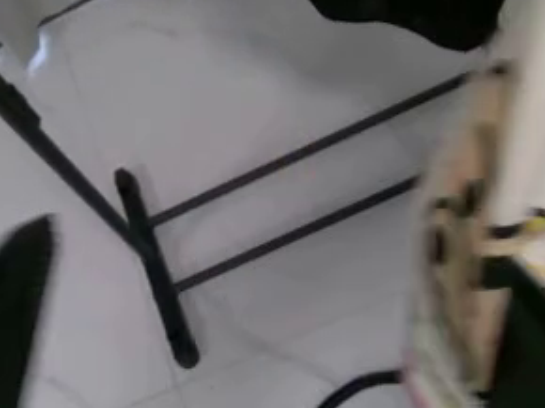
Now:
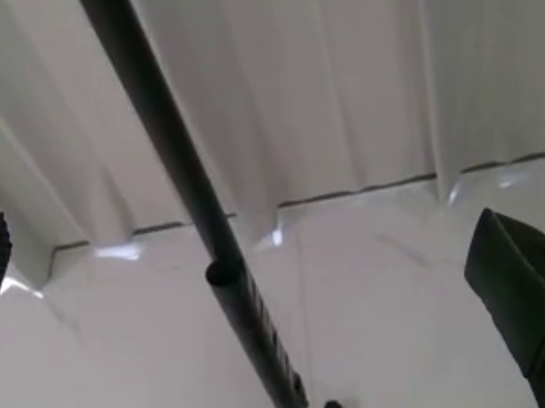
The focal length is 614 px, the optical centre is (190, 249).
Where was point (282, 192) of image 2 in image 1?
[37, 11]
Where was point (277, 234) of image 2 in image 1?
[41, 51]
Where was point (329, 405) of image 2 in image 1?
[118, 172]
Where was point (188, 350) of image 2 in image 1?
out of view
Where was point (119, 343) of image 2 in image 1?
out of view
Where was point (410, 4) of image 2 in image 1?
out of view
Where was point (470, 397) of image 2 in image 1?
[231, 130]
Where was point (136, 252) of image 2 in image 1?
out of view
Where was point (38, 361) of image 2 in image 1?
out of view
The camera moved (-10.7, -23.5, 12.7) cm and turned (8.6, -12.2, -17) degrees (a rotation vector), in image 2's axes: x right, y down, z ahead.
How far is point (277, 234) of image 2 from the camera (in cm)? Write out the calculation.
In image 1: (41, 51)
Lens distortion: small
Corrected for the turn = (41, 51) rotated by (-8.6, 12.2, 17) degrees = (223, 137)
Parallax in y = 137 - 234 = -97 px
Pixels from centre = 137 - 249 = -112 px
Depth = (focal length × move down - pixels from centre × move ahead) / parallax = (614 × (-23.5) - (-112) × 12.7) / (-97) = (-14429 - (-1422.4)) / (-97) = -13006.6 / (-97) = 134.1 cm
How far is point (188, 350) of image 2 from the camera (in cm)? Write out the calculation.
In image 1: out of view, so can't triangulate
Depth ≈ 122.9 cm
